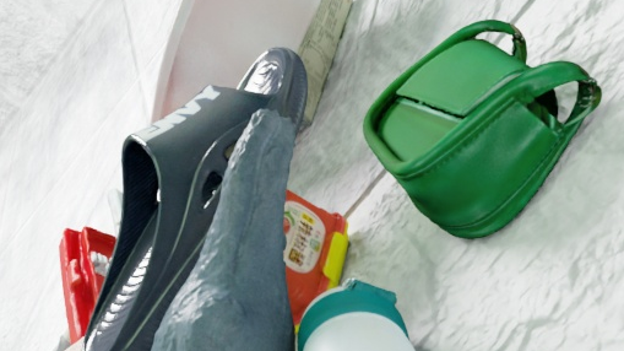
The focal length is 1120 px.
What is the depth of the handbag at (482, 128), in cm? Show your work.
Edges: (575, 63), (442, 229)
Real span ~ 12.6 cm
Span in the image = sqrt((575 - 442)**2 + (229 - 63)**2) = 213 px
Distance = focal length * real span / span in the image = 1120 * 12.6 / 213 = 66.3 cm
